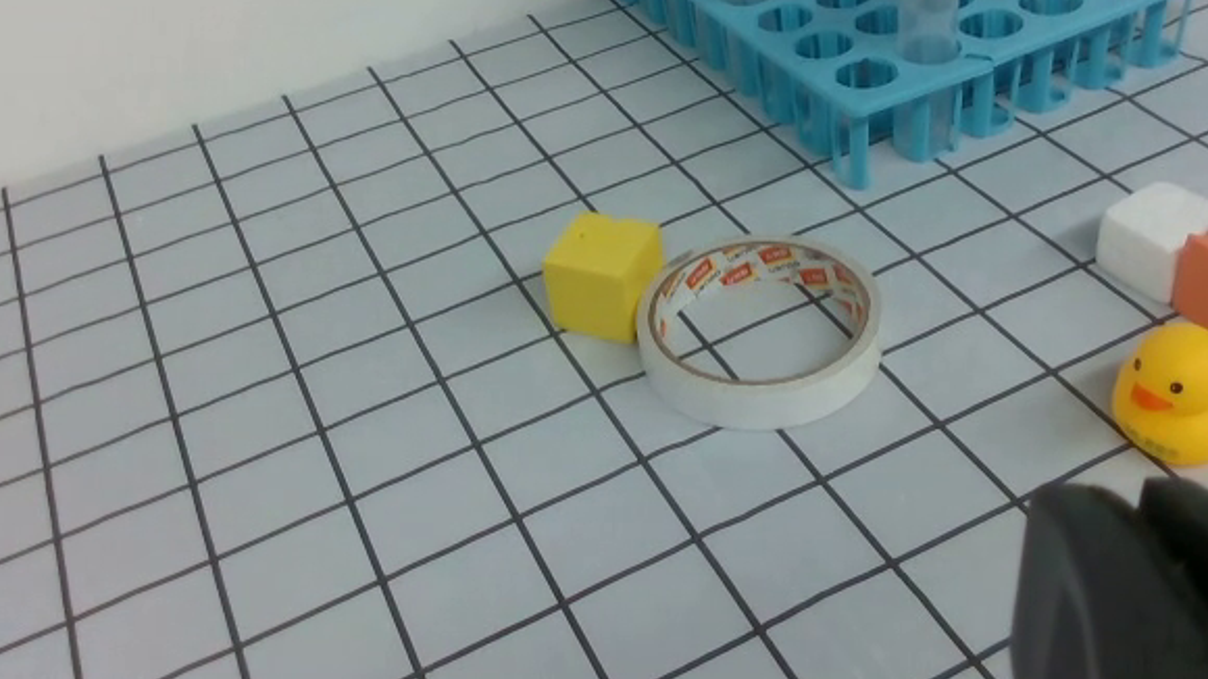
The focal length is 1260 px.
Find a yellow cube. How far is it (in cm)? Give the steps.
Location: (602, 261)
Edge pixels: (588, 335), (611, 218)
Size in the image = √((611 − 588)² + (335 − 218)²) = 119 px
Real size ≈ 4.7 cm
Depth = focal length × real size / size in the image = 1260 × 4.7 / 119 = 49.8 cm
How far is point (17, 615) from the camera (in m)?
0.417
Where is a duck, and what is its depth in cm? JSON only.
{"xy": [1190, 390], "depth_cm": 39.8}
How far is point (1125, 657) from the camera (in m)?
0.082
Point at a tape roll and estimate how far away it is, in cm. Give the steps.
Location: (792, 400)
Edge pixels: (638, 332), (875, 332)
Size in the image = 875 − 638 = 237 px
Real size ≈ 8.7 cm
Depth = focal length × real size / size in the image = 1260 × 8.7 / 237 = 46.3 cm
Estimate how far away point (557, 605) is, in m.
0.398
